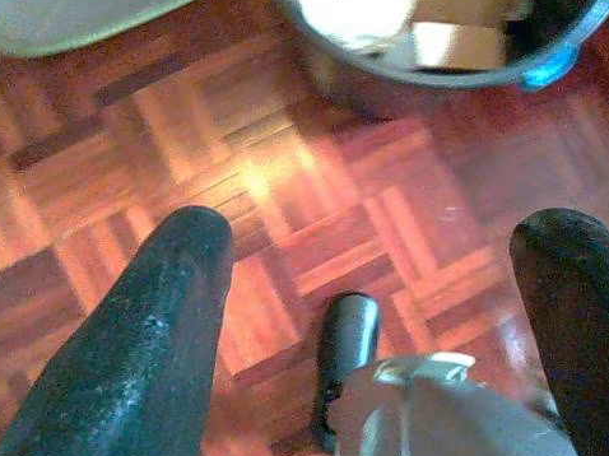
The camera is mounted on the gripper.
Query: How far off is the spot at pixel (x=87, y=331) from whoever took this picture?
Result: Its depth is about 6.6 cm.
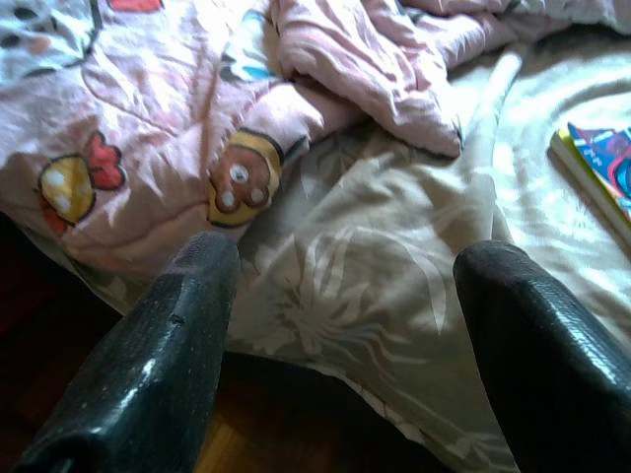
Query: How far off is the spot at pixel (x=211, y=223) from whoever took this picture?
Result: Its depth is about 29.4 cm.
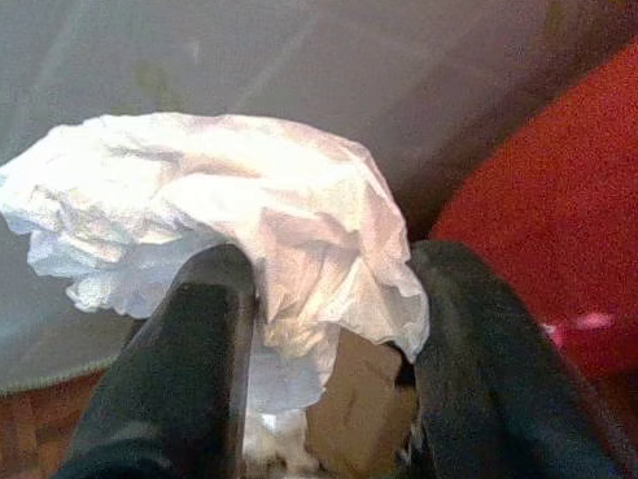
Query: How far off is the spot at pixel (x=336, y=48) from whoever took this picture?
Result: Its depth is about 29.4 cm.
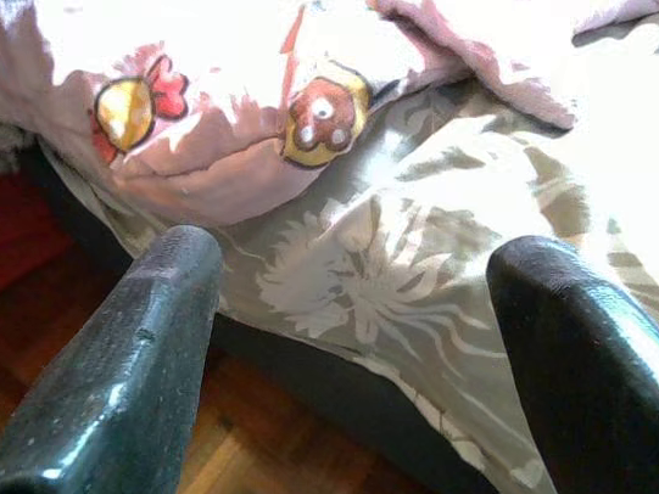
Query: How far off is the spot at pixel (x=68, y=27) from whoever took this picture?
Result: Its depth is about 43.2 cm.
